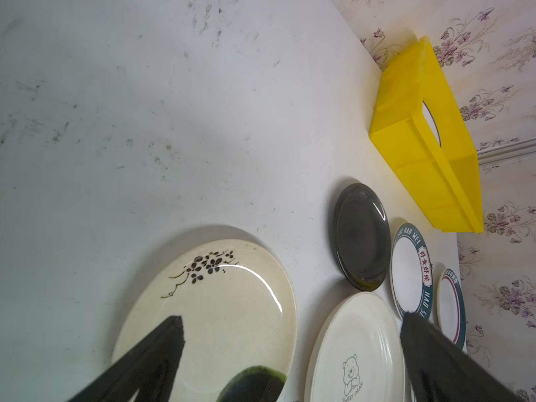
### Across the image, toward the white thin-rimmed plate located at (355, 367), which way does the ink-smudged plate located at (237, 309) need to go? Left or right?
right

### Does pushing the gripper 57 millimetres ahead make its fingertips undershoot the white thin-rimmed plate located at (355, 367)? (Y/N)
Y

